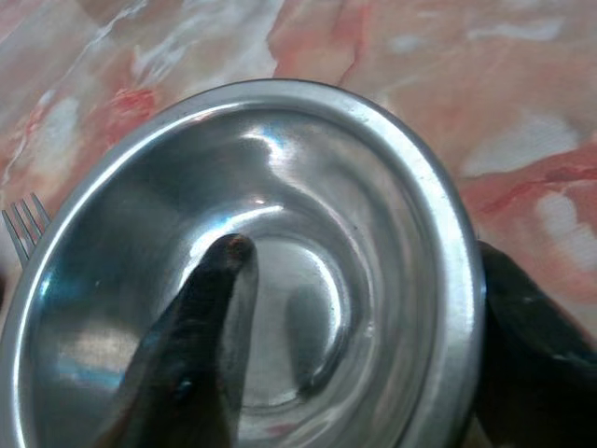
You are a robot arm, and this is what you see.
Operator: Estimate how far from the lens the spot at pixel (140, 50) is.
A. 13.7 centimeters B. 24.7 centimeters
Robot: B. 24.7 centimeters
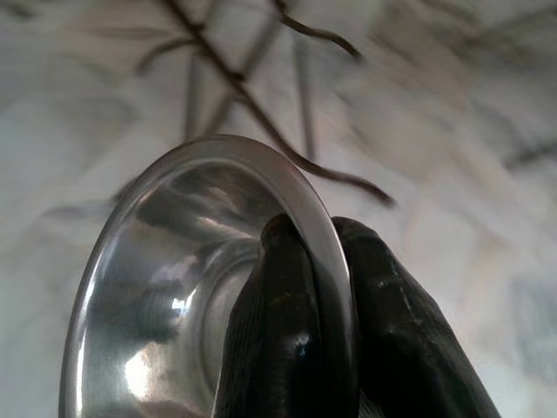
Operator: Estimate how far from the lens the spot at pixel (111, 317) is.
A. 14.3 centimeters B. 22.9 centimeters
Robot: A. 14.3 centimeters
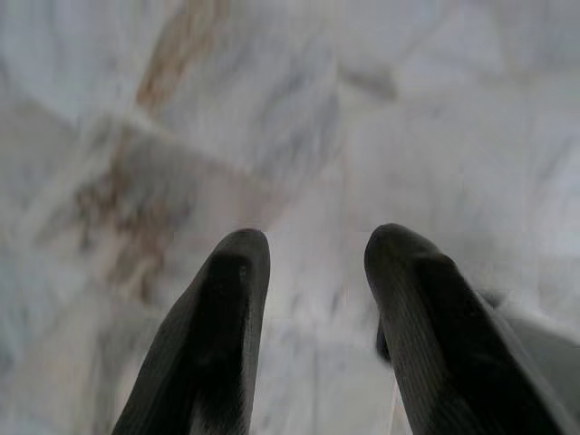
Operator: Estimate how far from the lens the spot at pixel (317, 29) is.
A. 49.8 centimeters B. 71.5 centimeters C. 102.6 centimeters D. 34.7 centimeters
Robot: B. 71.5 centimeters
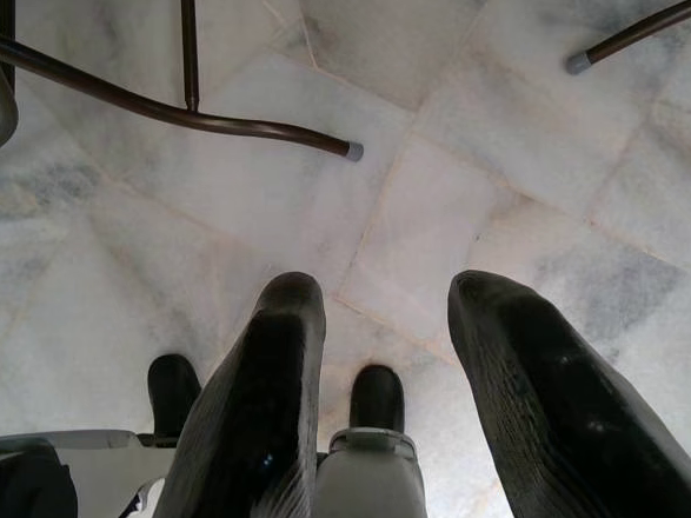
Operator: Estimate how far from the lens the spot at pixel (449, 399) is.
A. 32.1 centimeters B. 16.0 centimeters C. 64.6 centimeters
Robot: C. 64.6 centimeters
